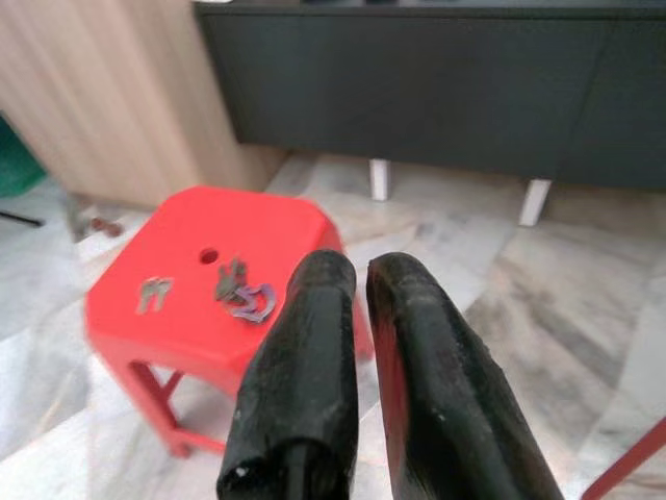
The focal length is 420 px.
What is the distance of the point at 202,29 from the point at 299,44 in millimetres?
218

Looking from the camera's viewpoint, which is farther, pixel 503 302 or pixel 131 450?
pixel 503 302

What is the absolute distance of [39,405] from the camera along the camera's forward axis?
908 millimetres

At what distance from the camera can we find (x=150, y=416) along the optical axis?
25.81 inches

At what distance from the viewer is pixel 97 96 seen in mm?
916

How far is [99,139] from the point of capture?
1.021 meters

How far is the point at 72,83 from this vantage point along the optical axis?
36.03 inches

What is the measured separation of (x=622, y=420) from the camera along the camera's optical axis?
764 millimetres

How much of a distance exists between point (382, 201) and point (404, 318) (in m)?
1.151

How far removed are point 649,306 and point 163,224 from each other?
97.7 centimetres

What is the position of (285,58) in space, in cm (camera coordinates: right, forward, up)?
(-8.8, 88.4, 39.2)

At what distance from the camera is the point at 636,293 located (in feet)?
3.022

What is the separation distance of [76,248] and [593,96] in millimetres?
1299

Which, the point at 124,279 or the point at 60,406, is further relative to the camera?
the point at 60,406

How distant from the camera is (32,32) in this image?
2.798 feet

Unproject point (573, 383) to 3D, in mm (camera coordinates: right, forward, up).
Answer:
(476, 814, -265)

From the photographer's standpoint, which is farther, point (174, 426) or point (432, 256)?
point (432, 256)
